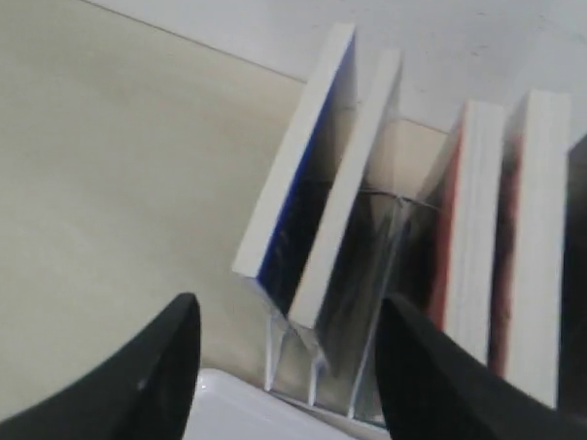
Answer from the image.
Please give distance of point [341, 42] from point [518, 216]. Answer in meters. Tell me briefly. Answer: Looks like 0.12 meters.
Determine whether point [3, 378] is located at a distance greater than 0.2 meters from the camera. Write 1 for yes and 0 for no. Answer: 1
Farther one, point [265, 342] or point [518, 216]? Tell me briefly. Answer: Point [265, 342] is the more distant one.
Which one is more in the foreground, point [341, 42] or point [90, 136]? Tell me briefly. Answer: Point [341, 42] sits closer.
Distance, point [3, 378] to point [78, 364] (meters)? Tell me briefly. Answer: It comes to 0.06 meters.
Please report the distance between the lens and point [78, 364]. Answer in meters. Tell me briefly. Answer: 0.40 meters, roughly.
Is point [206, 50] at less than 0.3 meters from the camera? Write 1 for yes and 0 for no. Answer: 0
